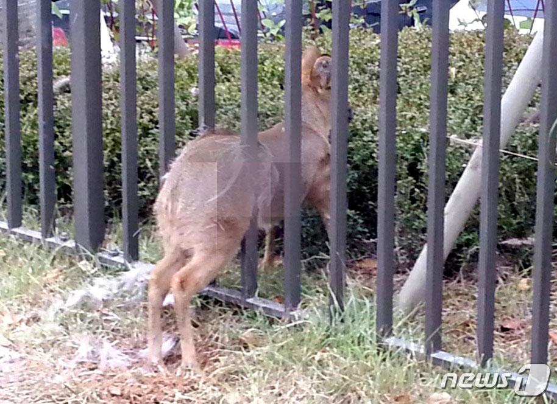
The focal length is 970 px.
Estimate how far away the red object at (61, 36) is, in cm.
941.4
